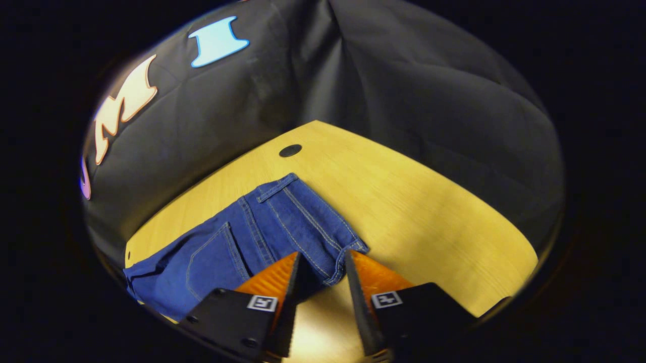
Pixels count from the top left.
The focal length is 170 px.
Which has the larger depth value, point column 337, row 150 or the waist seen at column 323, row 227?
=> point column 337, row 150
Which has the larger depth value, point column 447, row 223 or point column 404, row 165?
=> point column 404, row 165
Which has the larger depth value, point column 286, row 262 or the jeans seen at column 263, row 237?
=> jeans seen at column 263, row 237
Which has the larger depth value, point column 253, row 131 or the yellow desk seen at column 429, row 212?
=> point column 253, row 131
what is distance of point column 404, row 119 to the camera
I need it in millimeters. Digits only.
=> 520
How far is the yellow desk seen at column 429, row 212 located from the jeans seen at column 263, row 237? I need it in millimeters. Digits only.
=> 196
